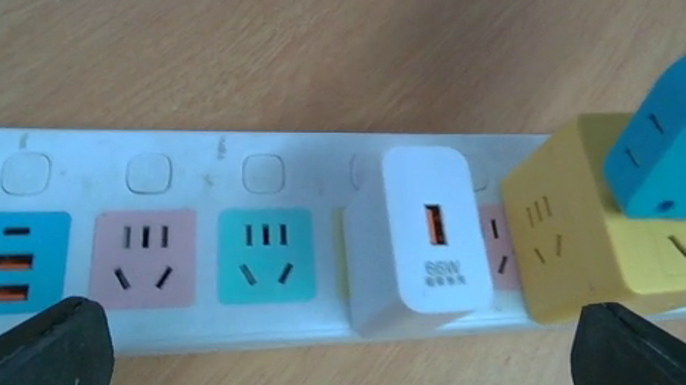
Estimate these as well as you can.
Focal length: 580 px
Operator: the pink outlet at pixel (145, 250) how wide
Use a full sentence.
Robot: For the pink outlet at pixel (145, 250), the width is 3.4 cm.
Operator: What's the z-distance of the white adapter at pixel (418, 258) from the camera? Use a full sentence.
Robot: The white adapter at pixel (418, 258) lies at roughly 16.2 cm from the camera.
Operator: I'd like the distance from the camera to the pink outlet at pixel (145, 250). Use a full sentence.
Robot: The pink outlet at pixel (145, 250) sits 19.6 cm from the camera.
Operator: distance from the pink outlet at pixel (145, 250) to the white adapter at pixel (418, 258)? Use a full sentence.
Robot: A string stretched from the pink outlet at pixel (145, 250) to the white adapter at pixel (418, 258) would measure 9.4 cm.
